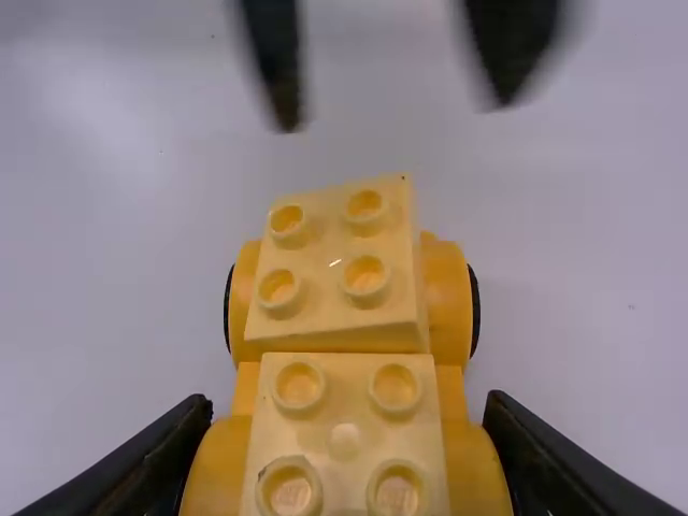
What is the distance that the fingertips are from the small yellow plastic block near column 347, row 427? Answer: 2.4 cm
